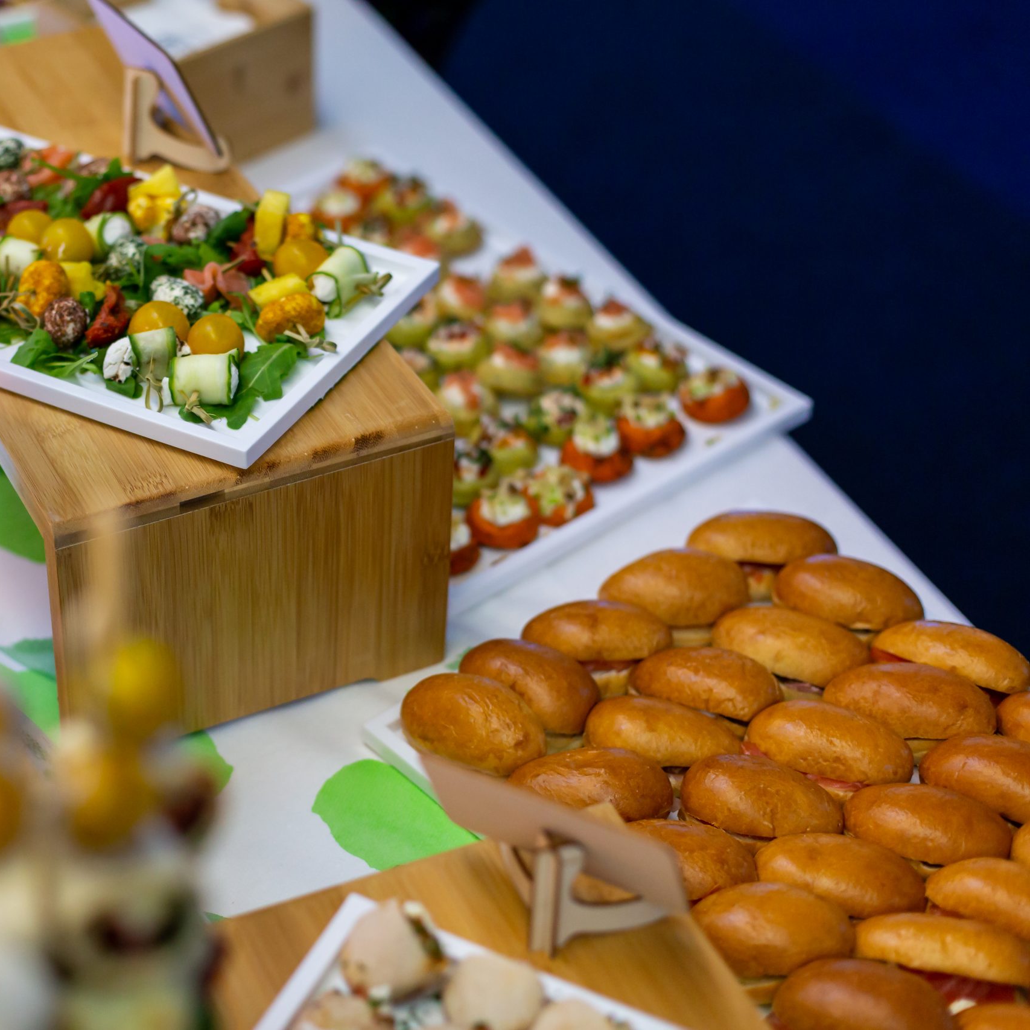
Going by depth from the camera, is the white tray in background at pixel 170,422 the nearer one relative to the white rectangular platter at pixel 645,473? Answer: Yes.
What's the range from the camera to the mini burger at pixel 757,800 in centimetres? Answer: 92.8 cm.
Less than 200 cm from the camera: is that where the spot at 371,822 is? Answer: Yes.
